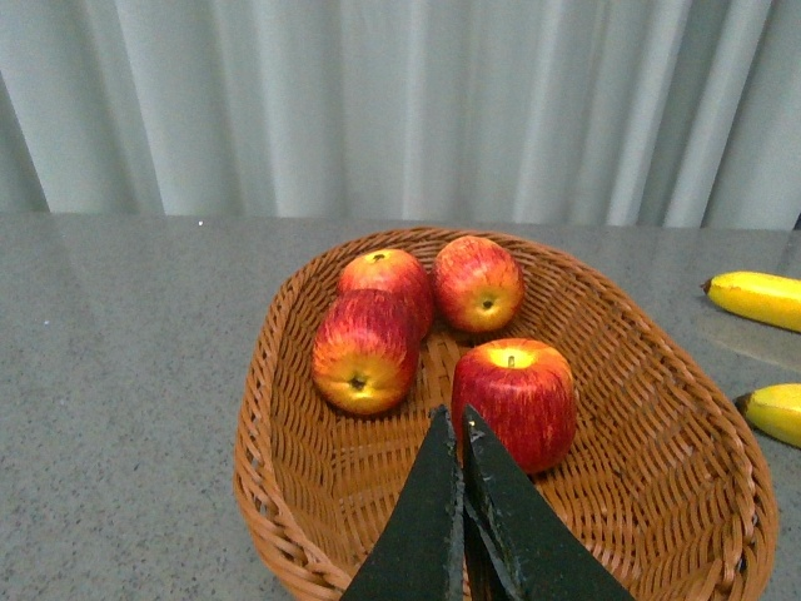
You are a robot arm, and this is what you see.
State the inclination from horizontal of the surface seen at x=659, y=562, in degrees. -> 63 deg.
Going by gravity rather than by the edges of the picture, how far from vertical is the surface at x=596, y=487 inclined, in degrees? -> 86 deg.
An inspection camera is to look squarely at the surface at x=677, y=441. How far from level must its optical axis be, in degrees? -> 29 deg.
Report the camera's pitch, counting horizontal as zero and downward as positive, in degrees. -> 30 deg.
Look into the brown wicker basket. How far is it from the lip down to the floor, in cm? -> 5.8cm.
